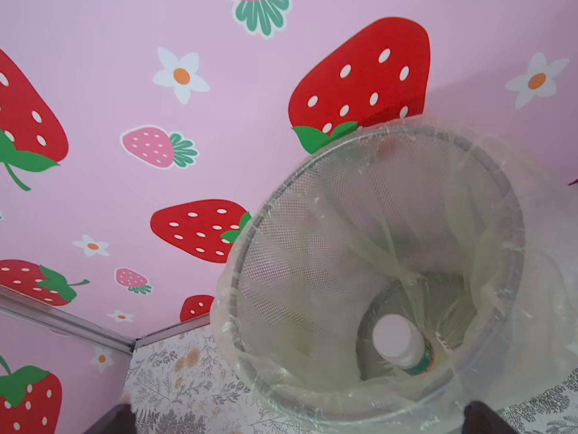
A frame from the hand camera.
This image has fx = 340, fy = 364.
How much farther from the camera is point <62, 409> than point <557, 366>? In mm, please. Digits only.
579
depth of point <241, 305>
In mm, please. Digits only.
340
How far is point <125, 329> from me, looking through this camera? In mm, please. Digits only.
871
Estimate the true distance between point <241, 305> and point <24, 199>. In mm, please. Digits only.
440
At what distance from the camera does point <24, 199> appear? In mm, please. Digits only.
548
